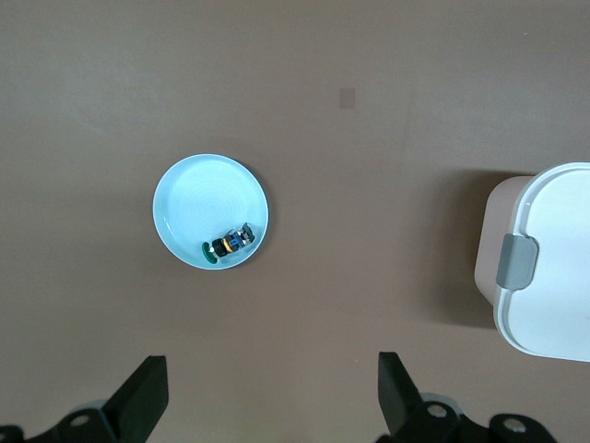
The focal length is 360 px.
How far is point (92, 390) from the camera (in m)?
0.663
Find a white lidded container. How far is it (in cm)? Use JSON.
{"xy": [554, 267], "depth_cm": 41.6}
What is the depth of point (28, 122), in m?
0.572
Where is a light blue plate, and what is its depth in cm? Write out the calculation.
Position in the image: (193, 198)
Opposite edges: (153, 212), (268, 212)
Span in the image = 268 − 153 = 115 px
Actual span ≈ 18.7 cm
Distance = focal length × actual span ÷ span in the image = 360 × 18.7 ÷ 115 = 58.5 cm
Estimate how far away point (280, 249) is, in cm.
58.7
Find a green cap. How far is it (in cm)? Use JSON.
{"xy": [230, 245], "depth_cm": 55.0}
